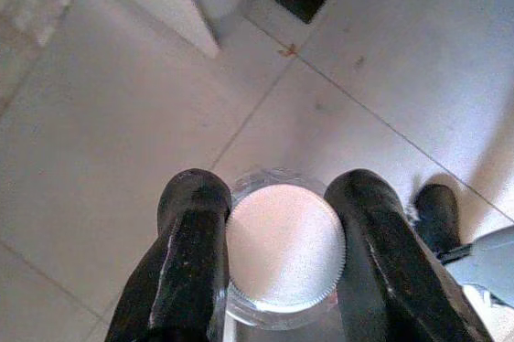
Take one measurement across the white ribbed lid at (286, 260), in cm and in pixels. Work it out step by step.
Real span ≈ 2.9 cm
Opposite edges: (286, 185), (286, 312)
Span in pixels = 312 − 185 = 127 px
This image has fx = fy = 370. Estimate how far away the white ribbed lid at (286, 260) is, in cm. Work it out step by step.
Distance from the camera = focal length × real span ÷ span in pixels = 370 × 2.9 ÷ 127 = 8.4 cm
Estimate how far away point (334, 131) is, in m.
0.641
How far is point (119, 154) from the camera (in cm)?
67.3
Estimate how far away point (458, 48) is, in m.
0.609
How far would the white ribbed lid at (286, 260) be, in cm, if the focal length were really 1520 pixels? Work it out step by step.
Distance from the camera = focal length × real span ÷ span in pixels = 1520 × 2.9 ÷ 127 = 34.7 cm
